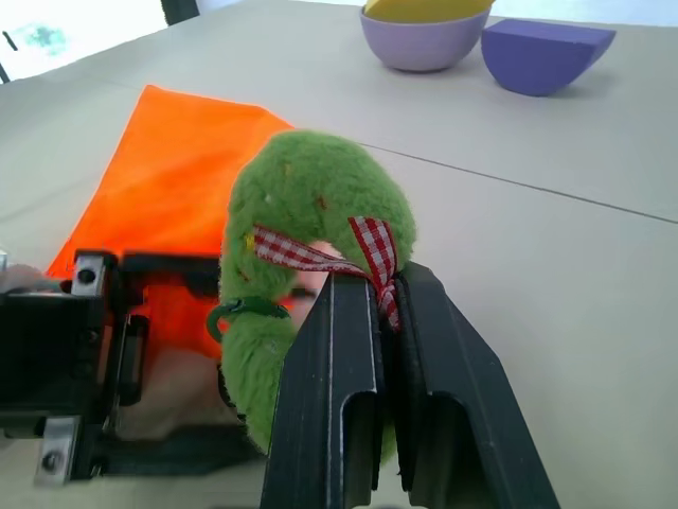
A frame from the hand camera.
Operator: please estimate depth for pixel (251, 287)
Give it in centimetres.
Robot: roughly 10.8 centimetres
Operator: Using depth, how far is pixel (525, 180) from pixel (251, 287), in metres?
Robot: roughly 0.227 metres
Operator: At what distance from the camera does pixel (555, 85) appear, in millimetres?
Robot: roughly 342 millimetres
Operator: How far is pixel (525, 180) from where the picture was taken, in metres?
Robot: roughly 0.272 metres
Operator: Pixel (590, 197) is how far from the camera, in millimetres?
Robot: roughly 253 millimetres
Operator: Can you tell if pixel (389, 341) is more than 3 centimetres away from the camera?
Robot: yes
